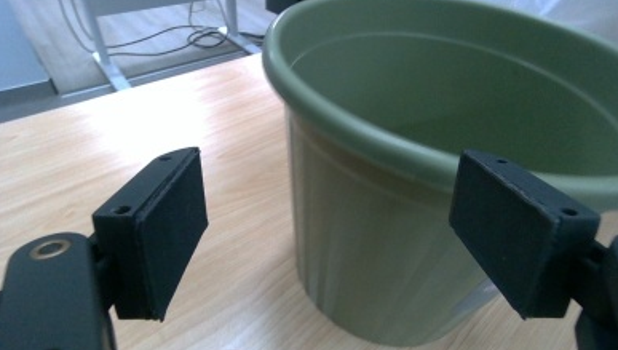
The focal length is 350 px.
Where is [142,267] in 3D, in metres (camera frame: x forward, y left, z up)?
(0.070, 0.034, -0.019)

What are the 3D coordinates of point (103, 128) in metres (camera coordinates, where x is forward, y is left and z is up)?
(0.435, 0.259, 0.058)

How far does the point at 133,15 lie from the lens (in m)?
2.31

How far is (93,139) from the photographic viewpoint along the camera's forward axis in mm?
417

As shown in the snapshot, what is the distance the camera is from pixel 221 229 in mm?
334

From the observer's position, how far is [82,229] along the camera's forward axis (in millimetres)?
322

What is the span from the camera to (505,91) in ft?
0.88

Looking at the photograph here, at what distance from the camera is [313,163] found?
0.17m

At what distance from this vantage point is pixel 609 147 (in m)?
0.20

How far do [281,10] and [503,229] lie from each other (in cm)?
225.1

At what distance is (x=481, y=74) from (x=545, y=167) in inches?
3.43

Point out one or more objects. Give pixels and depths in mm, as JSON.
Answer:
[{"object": "bucket", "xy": [451, 125], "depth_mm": 308}]

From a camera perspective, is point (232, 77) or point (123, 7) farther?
point (123, 7)

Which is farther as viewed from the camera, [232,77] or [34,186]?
[232,77]

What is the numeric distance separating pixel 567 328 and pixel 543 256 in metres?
0.29

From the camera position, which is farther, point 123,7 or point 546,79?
point 123,7

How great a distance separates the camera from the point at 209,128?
45.0 cm

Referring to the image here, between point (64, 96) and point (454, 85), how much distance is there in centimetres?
177.2
